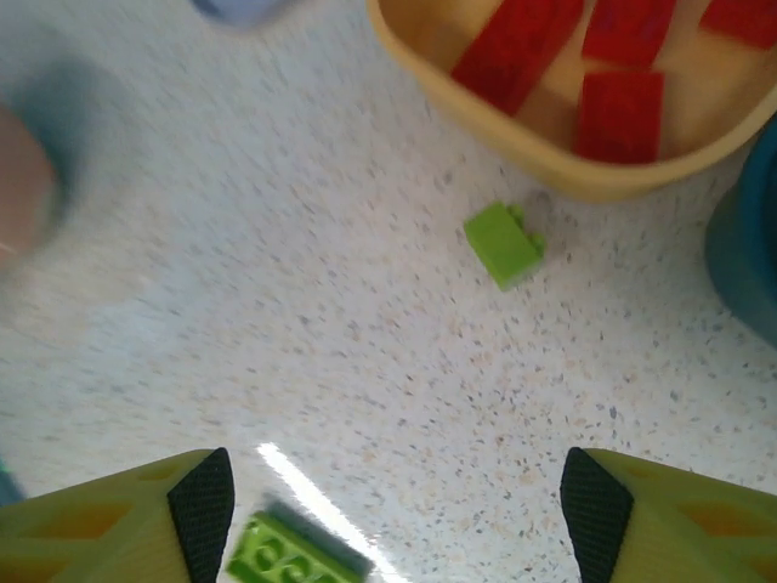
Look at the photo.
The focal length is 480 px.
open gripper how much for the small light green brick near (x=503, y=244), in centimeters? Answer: 2
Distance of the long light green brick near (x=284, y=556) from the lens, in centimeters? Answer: 23
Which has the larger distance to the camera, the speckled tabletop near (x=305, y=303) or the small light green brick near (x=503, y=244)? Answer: speckled tabletop
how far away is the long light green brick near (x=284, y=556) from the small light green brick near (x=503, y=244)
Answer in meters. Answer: 0.18
